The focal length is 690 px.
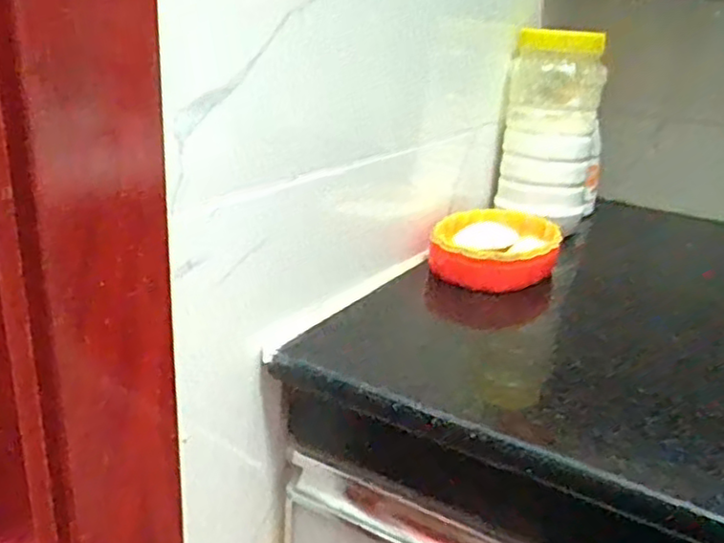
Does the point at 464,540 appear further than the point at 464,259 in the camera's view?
No

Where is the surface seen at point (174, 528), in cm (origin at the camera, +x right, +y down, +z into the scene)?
(-9.4, 12.8, 34.6)

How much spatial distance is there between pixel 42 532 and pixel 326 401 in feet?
0.504

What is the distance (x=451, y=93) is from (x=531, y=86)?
0.318 ft

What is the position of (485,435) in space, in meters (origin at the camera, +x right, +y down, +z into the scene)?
(0.058, 0.078, 0.328)

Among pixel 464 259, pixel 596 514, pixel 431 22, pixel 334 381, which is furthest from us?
pixel 431 22

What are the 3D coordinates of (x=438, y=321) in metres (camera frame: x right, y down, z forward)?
(0.060, 0.039, 0.541)

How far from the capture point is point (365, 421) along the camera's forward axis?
0.376 m

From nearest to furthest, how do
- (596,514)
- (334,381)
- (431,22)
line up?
(596,514)
(334,381)
(431,22)

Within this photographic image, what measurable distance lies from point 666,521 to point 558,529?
0.190ft

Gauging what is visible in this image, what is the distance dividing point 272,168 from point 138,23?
56.4 centimetres

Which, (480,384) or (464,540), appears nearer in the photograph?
(464,540)

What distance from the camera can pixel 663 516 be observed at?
29.3 centimetres

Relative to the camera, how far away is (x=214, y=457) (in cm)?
44.5

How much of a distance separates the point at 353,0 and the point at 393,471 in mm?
492

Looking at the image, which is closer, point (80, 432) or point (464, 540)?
point (80, 432)

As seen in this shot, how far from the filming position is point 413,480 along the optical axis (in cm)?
38.3

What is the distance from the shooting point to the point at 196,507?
445 mm

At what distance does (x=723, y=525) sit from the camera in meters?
0.281

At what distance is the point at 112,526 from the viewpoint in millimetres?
308

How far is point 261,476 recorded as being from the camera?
0.439m

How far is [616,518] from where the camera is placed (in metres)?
0.306

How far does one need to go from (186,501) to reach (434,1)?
481 mm
